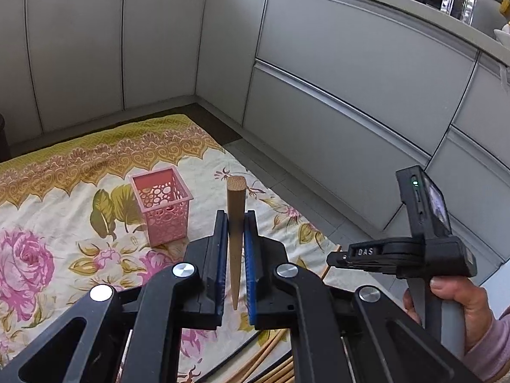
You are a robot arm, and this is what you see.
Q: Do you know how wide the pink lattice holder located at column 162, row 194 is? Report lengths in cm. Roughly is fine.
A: 8 centimetres
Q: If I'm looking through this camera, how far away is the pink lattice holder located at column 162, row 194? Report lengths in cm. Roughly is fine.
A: 43 centimetres
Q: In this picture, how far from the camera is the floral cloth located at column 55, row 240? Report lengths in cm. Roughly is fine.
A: 35 centimetres
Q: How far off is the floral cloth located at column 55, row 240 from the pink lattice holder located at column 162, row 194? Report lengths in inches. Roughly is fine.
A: 8 inches
